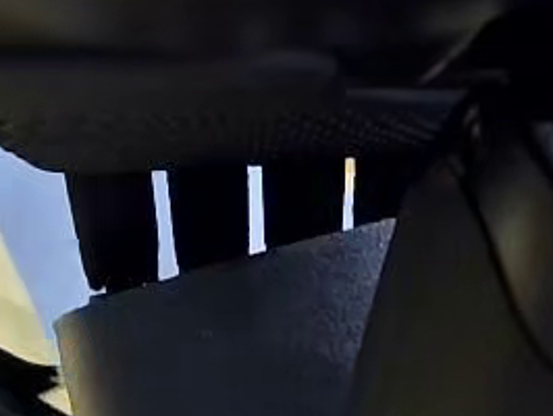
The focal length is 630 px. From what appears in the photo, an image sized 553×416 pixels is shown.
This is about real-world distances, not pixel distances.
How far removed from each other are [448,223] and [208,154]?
33mm

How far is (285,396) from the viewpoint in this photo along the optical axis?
11.2cm

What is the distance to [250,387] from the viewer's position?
4.46 inches

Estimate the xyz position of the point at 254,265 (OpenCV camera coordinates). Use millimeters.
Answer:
(-4, 11, 114)

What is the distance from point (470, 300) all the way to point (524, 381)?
1.1cm

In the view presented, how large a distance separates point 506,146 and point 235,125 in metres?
0.031

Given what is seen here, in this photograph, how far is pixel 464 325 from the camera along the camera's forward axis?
0.076m

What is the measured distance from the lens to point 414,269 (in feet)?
0.270

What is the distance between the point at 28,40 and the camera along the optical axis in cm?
6.0

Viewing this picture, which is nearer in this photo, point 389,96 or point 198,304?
point 389,96

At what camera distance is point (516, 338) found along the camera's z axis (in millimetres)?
71

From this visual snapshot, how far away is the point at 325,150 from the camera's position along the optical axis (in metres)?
0.085

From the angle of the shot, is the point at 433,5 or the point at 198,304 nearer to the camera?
the point at 433,5

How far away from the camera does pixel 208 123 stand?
0.076 m

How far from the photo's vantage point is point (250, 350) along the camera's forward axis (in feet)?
0.372

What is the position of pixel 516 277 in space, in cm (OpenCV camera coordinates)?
(2.6, 0.8, 7.0)

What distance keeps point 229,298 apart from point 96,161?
37mm

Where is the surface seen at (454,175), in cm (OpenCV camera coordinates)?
(2.1, -0.4, 7.5)
